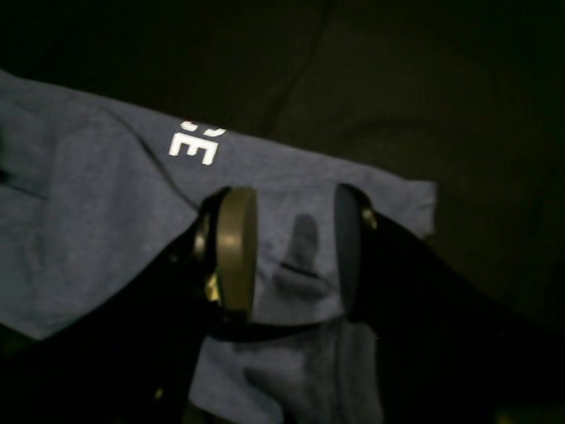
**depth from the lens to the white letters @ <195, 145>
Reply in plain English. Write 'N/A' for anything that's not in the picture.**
The camera is 26.7 centimetres from the white letters @ <195, 145>.

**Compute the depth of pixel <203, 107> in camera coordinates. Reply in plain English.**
About 28.0 centimetres.

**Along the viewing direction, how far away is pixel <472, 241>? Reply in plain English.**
Looks like 24.8 centimetres.

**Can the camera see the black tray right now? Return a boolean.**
false

